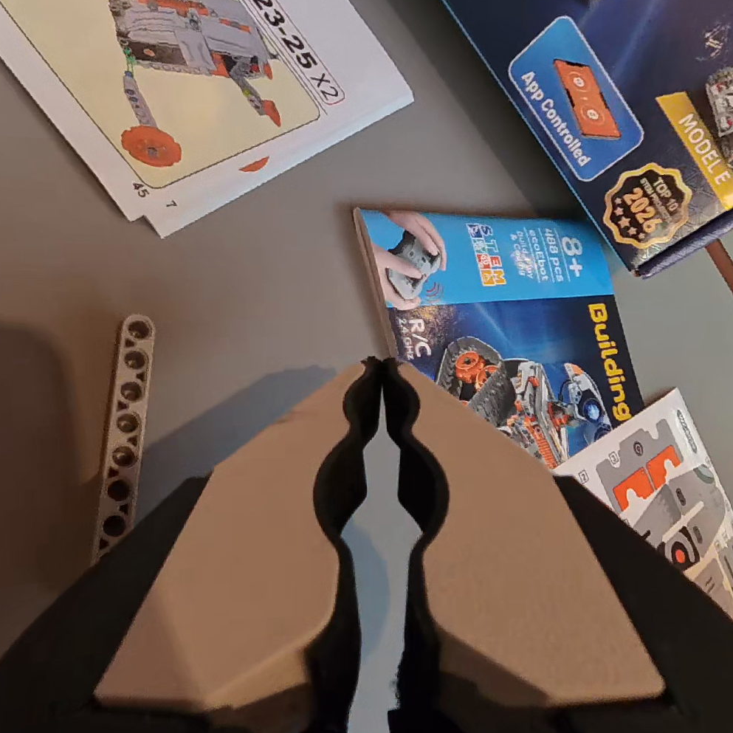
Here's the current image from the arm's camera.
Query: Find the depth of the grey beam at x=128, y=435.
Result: It's 14.3cm away.
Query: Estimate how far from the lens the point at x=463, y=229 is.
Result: Estimated at 22.5cm.
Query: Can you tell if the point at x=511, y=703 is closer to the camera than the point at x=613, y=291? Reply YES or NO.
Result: YES.
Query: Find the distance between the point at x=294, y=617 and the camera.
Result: The depth is 7.1cm.
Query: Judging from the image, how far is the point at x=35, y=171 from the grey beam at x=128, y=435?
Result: It comes to 7.3cm.
